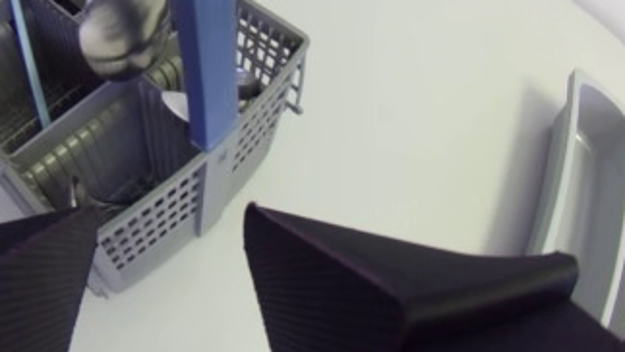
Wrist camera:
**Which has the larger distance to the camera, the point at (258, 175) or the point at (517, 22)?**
point at (517, 22)

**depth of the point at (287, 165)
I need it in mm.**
314

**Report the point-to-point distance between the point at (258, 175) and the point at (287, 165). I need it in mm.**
23

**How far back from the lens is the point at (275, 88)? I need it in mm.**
212

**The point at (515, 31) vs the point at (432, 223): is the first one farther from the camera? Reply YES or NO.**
YES

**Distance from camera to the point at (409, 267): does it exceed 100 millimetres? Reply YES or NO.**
NO

